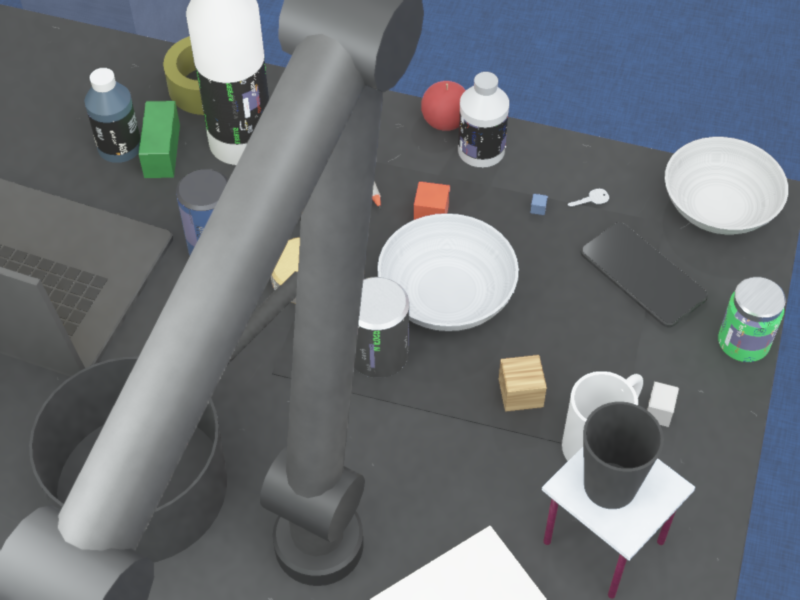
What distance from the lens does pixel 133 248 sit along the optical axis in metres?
1.698

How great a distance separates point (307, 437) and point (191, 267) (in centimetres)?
37.5

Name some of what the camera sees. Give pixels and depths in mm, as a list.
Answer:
- bottle (483, 122): 1721 mm
- can (382, 328): 1507 mm

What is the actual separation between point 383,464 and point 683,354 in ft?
1.285

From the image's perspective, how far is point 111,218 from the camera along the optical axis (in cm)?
172.7

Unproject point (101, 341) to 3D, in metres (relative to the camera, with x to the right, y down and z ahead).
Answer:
(-0.361, 0.050, 1.615)

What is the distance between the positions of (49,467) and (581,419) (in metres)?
0.588

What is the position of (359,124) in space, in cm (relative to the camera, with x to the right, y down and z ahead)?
(-3.1, -13.3, 101.4)

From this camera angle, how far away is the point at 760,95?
9.794 feet

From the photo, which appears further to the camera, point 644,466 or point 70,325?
point 70,325

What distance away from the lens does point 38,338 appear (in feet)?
5.017

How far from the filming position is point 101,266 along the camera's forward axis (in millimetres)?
1681

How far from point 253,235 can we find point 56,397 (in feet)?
2.021

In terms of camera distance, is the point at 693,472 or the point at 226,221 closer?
the point at 226,221

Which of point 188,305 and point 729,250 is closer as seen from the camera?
point 188,305

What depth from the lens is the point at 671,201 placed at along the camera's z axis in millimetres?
1756

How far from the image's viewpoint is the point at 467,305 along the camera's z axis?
5.418 feet

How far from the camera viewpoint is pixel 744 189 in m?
1.760
